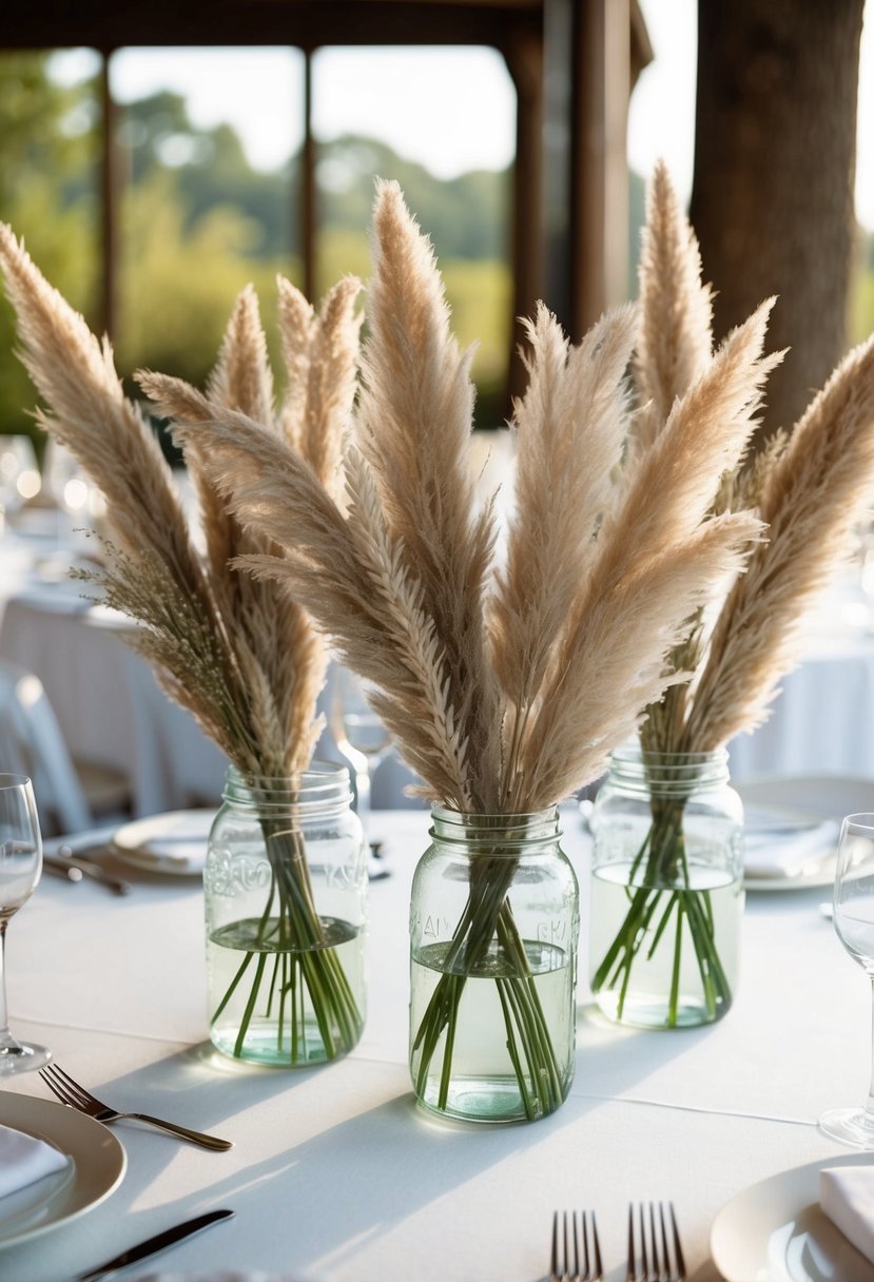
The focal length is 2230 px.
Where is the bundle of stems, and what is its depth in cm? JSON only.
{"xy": [474, 619], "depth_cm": 119.8}
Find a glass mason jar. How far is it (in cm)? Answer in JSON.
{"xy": [492, 968], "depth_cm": 121.6}
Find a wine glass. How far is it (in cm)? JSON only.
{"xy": [357, 735], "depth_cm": 187.2}
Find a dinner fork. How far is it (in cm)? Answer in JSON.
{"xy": [109, 1113], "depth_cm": 123.2}
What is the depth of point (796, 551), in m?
1.306
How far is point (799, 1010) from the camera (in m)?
1.407
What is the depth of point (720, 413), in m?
1.170
